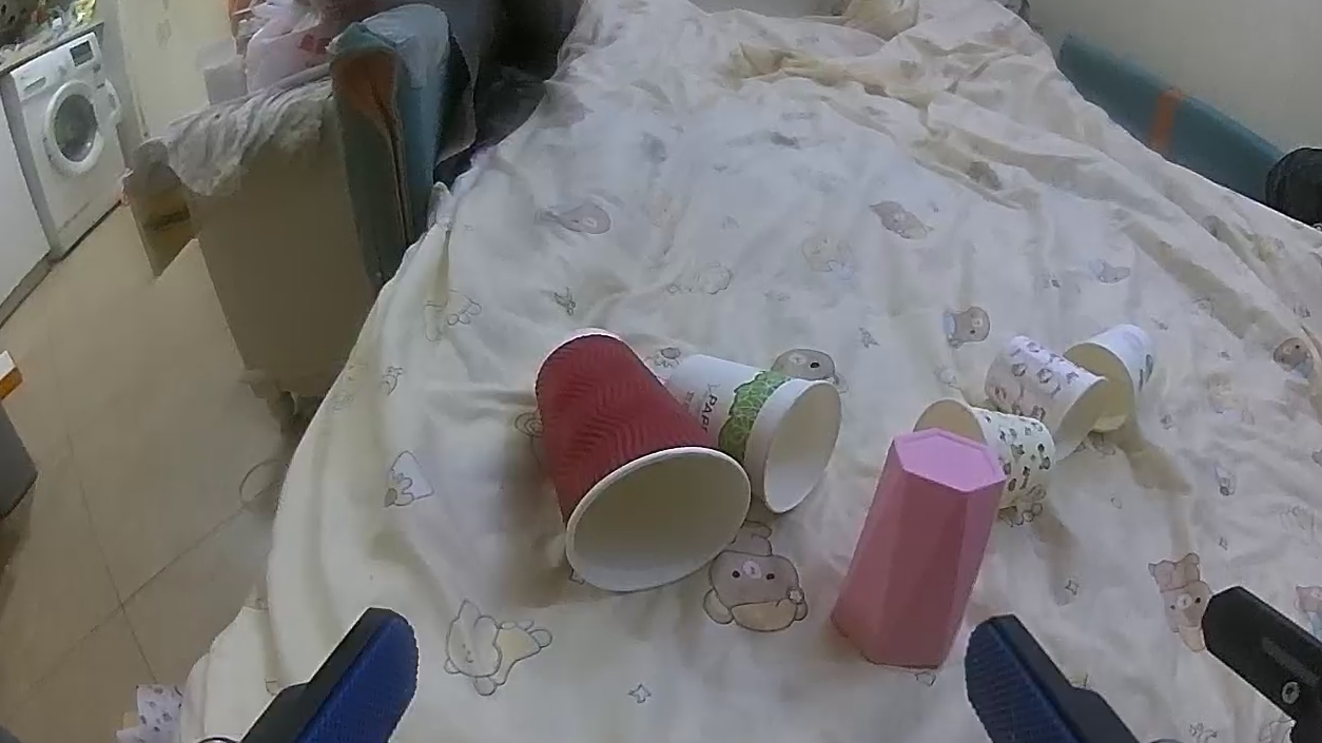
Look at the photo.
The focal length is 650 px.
1. A list of the two items meant to run from left to right was accidentally written right to left. Which item heads that mistaken list, the red cup at pixel 646,500 or the pink hexagonal cup at pixel 928,528?
the pink hexagonal cup
2. If this photo were printed on clear film and viewed from the back, would the pink hexagonal cup at pixel 928,528 be on the right or left of the red cup at pixel 646,500?
left
